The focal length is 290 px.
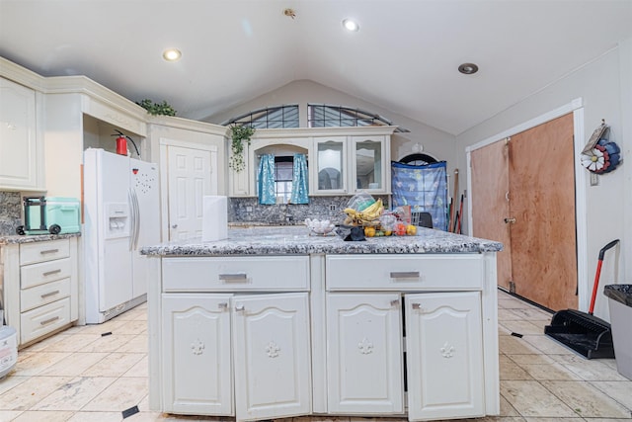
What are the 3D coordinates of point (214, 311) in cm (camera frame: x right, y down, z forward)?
(-45, 45, 131)

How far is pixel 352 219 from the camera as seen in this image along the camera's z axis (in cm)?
165

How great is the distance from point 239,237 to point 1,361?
1584 mm

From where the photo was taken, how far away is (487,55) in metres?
2.66

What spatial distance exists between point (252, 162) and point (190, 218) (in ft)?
3.95

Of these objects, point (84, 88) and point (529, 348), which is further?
point (84, 88)

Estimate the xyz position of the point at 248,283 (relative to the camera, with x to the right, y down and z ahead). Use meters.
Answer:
(-0.30, 0.32, 1.32)

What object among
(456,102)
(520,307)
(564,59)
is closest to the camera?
(564,59)

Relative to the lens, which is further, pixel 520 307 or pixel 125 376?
pixel 520 307

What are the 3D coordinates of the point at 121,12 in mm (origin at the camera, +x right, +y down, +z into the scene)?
(-1620, -1658, 2451)

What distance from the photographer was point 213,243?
4.66 feet

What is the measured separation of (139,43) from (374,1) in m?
2.21

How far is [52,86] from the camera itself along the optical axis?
8.38 feet

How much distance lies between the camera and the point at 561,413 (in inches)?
55.9

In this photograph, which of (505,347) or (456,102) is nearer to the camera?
(505,347)

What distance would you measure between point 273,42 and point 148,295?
3.24 meters

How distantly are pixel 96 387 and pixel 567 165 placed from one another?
149 inches

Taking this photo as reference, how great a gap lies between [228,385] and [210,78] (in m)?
3.53

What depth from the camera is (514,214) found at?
319 cm

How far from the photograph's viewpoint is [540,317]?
8.69 feet

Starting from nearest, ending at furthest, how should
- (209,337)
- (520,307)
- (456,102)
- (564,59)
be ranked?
1. (209,337)
2. (564,59)
3. (520,307)
4. (456,102)

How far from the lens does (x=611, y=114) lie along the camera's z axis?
2.10m

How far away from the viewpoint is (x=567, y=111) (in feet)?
8.06
